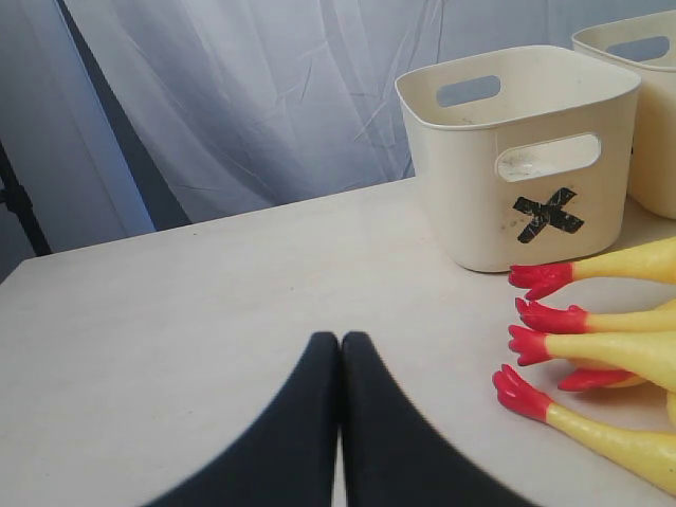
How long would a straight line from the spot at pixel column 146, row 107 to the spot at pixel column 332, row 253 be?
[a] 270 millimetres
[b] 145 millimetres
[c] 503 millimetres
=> c
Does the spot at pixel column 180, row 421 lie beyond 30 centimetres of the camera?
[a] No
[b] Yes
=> b
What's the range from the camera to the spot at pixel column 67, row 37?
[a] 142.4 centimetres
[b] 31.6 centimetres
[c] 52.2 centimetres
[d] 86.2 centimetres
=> d
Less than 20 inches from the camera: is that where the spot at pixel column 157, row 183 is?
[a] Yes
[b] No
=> b
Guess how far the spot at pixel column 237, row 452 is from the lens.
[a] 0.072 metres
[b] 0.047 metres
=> a
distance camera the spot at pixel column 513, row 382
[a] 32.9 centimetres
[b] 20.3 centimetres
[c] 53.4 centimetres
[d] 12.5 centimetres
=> a
